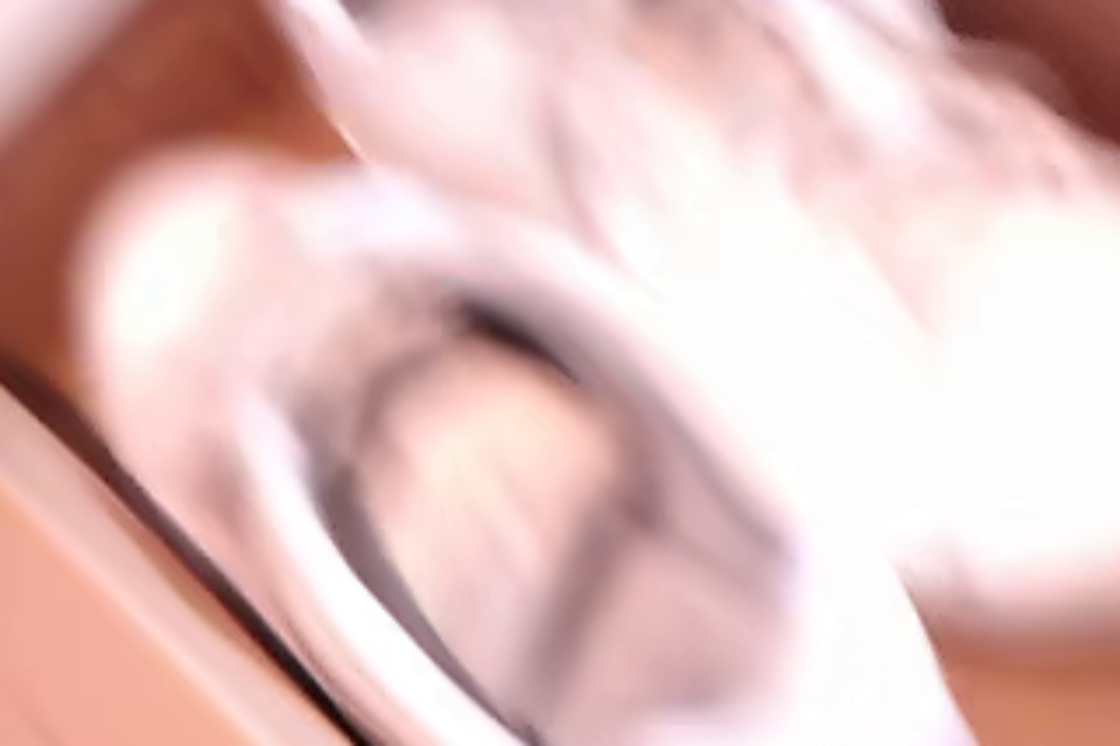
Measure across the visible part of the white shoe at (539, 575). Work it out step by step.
True span ≈ 8.2 cm
Edge pixels: (371, 733), (719, 408)
Span in pixels = √((719 − 371)² + (733 − 408)²) = 476 px
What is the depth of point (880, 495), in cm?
27.8
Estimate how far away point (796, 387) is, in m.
0.280
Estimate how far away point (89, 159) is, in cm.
42.1
